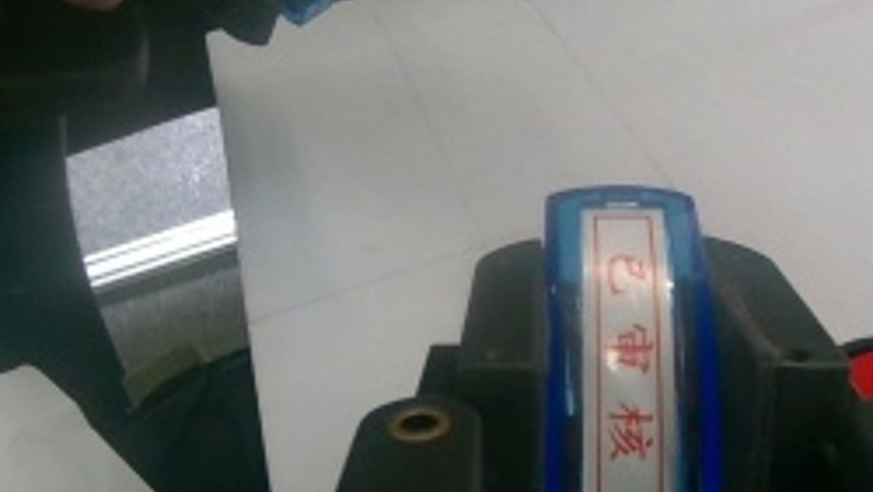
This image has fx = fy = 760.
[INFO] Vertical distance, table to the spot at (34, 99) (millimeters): 68
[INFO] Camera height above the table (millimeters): 247
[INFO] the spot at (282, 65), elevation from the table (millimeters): 0
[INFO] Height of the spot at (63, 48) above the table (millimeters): 78
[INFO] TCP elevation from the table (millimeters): 159
